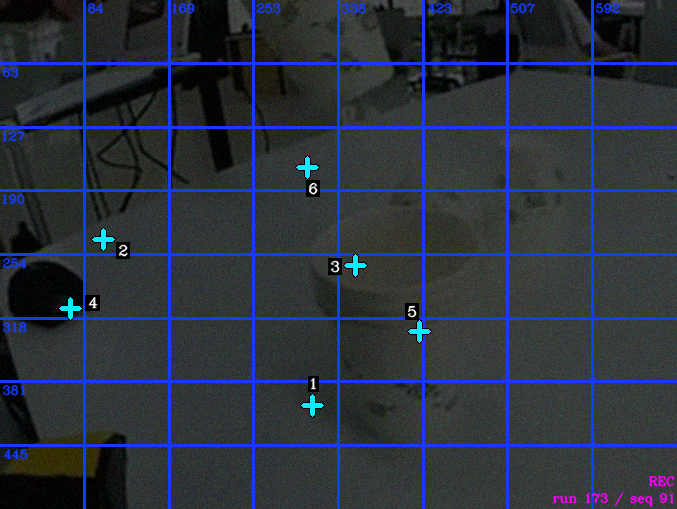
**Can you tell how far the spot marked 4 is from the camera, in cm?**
approx. 38.6 cm

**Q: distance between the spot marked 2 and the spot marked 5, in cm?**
approx. 45.4 cm

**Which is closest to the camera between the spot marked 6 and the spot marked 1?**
the spot marked 1

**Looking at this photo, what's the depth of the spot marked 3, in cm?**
approx. 23.2 cm

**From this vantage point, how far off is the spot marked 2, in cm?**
approx. 53.0 cm

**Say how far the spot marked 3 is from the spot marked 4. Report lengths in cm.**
approx. 28.7 cm

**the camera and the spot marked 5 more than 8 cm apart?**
yes

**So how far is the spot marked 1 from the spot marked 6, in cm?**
approx. 42.0 cm

